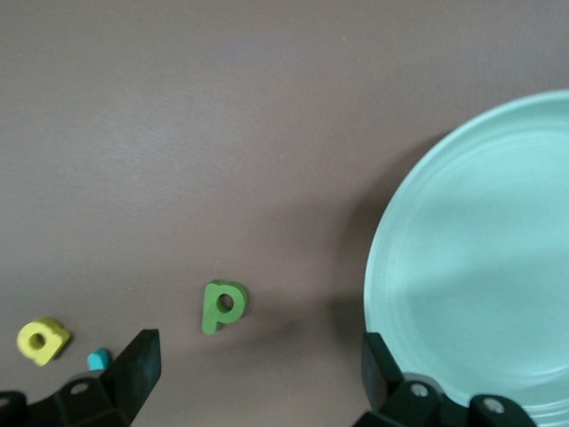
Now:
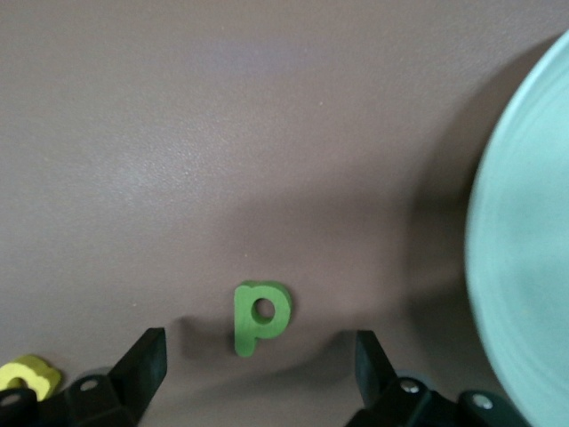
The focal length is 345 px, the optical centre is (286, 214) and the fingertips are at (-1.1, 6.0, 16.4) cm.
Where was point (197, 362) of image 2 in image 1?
[173, 336]
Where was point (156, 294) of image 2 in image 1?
[147, 283]
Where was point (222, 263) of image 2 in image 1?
[199, 265]
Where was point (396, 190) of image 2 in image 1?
[332, 223]
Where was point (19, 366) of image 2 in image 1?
[39, 325]
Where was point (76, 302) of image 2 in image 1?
[86, 282]
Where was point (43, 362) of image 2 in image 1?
[57, 324]
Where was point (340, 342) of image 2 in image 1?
[277, 330]
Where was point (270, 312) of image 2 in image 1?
[230, 304]
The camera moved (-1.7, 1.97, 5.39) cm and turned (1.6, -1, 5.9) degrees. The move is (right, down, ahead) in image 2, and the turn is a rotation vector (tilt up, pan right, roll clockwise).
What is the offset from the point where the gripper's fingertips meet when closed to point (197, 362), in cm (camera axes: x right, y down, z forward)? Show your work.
Same point in image 1: (173, 336)
Lens distortion: small
Corrected for the turn = (173, 336) rotated by (-1.6, 1, -5.9) degrees = (192, 357)
Shift in x = 192 - 197 = -5 px, too small to triangulate
Depth by eye ≈ 16.0 cm
Right of the camera = (x - centre x) × depth / focal length = (197 - 286) × 16.0 / 345 = -4.1 cm
Down from the camera = (y - centre y) × depth / focal length = (362 - 214) × 16.0 / 345 = 6.9 cm
Offset = (right, down, depth) - fingertips = (-4.1, 6.9, 16.0) - (-1.1, 6.0, 16.4) = (-3.0, 0.9, -0.4) cm
Would the fingertips close on that exact spot? maybe
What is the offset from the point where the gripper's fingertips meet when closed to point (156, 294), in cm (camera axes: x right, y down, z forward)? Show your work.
Same point in image 1: (147, 283)
Lens distortion: small, but the parallax is too slight for a reliable depth
Depth by eye ≈ 15.8 cm
Right of the camera = (x - centre x) × depth / focal length = (156 - 286) × 15.8 / 345 = -6.0 cm
Down from the camera = (y - centre y) × depth / focal length = (294 - 214) × 15.8 / 345 = 3.7 cm
Offset = (right, down, depth) - fingertips = (-6.0, 3.7, 15.8) - (-1.1, 6.0, 16.4) = (-4.9, -2.3, -0.6) cm
Would the fingertips close on that exact spot? no
